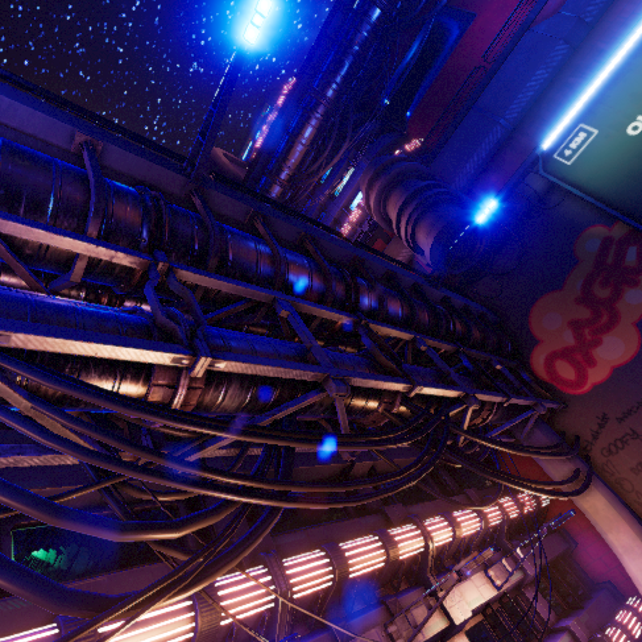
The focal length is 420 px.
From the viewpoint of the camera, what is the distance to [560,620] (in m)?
12.8

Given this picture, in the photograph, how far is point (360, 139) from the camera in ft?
136

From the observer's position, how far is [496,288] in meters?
19.3

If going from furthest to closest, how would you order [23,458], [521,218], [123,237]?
1. [521,218]
2. [123,237]
3. [23,458]

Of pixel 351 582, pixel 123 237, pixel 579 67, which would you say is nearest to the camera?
pixel 123 237

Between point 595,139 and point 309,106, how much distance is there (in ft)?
92.0

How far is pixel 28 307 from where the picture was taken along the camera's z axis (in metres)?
4.68

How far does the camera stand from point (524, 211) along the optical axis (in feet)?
62.2

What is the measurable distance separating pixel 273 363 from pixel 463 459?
215 inches

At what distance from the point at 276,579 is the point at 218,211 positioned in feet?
24.1

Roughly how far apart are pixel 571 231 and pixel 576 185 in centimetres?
174

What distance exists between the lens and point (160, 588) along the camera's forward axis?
374cm

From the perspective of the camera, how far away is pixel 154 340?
5.50 m

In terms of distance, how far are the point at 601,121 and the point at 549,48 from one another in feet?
22.4

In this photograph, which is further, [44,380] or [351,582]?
[351,582]

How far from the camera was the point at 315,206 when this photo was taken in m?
44.2

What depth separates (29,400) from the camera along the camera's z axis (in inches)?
169

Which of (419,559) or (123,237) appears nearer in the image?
(123,237)

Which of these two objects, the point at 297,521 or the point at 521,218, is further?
the point at 521,218

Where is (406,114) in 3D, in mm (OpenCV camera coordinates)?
(7596, -18298, 39506)

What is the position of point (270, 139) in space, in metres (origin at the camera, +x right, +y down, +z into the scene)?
(-4.86, -17.27, 41.94)

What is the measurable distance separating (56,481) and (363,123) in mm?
43685

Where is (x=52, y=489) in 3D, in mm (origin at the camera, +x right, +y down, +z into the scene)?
(-4696, 2953, 7041)
